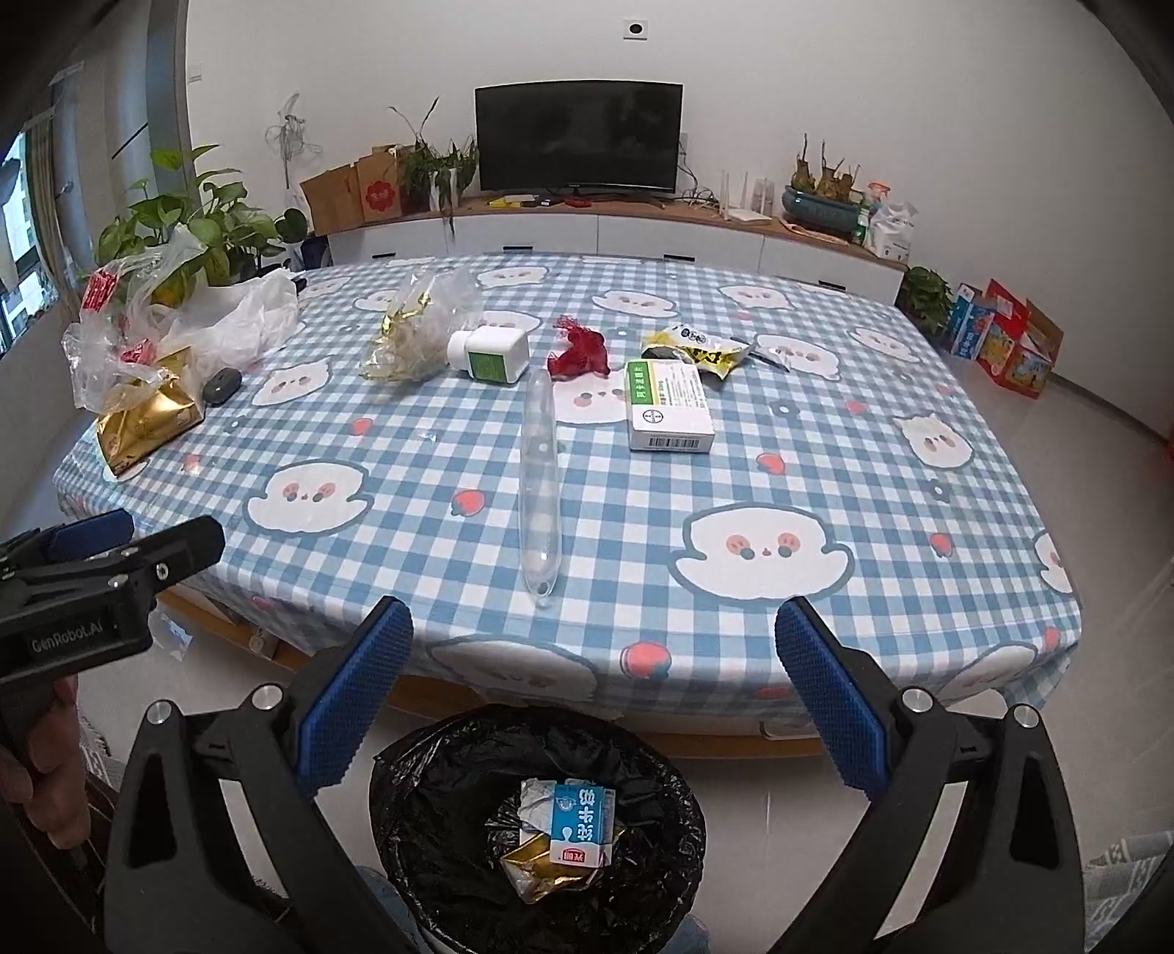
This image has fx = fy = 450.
Input: Not the length, the width: how wide is the white box at column 666, row 395?
Output: 2.5 in.
Input: The yellow snack wrapper at column 679, row 343 or the white box at column 666, row 395, which one's closer?
Output: The white box.
